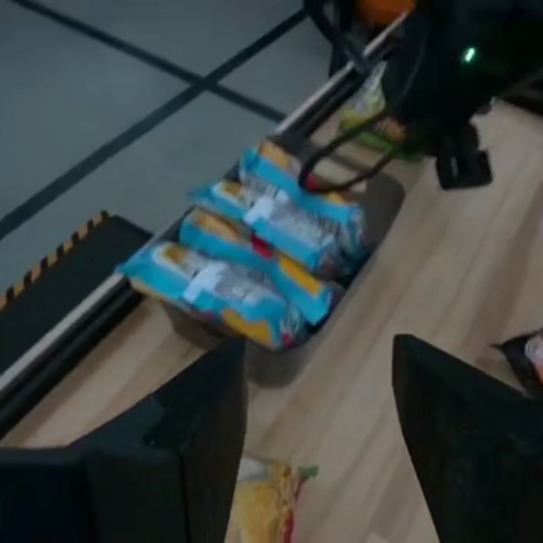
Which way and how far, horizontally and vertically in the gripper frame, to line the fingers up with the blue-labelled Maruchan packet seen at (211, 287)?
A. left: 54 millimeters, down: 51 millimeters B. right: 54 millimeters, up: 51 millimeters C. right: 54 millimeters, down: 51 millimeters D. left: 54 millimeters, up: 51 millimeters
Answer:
A
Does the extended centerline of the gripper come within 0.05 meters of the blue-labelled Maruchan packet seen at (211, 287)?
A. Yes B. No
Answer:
B
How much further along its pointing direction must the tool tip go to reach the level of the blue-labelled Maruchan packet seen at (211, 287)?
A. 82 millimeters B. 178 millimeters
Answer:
B
